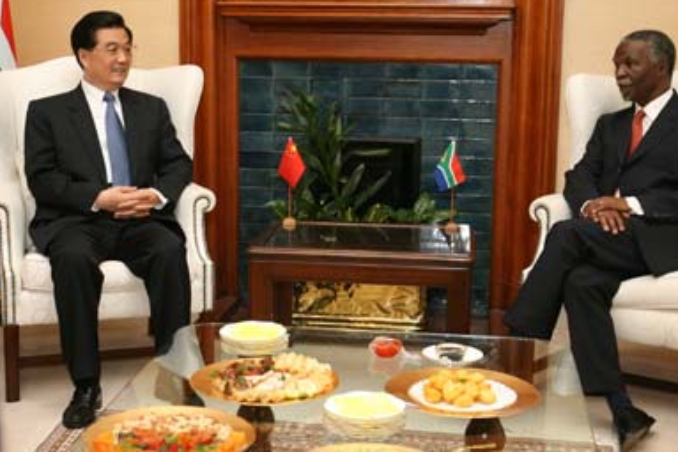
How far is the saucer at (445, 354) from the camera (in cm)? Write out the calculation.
Edge pixels: (421, 354), (483, 354)
True size ~ 15.5 cm
Size in the image = 483 - 421 = 62 px
Focal length ~ 960 px
Distance from the camera = focal length * true size / size in the image = 960 * 15.5 / 62 = 240.0 cm
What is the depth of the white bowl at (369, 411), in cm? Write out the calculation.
Edge pixels: (322, 414), (406, 414)
True size ~ 16.7 cm
Size in the image = 406 - 322 = 84 px
Distance from the camera = focal length * true size / size in the image = 960 * 16.7 / 84 = 190.9 cm
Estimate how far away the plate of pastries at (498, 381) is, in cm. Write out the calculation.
Edge pixels: (385, 390), (540, 394)
True size ~ 33.9 cm
Size in the image = sqrt((540 - 385)**2 + (394 - 390)**2) = 155 px
Distance from the camera = focal length * true size / size in the image = 960 * 33.9 / 155 = 210.0 cm
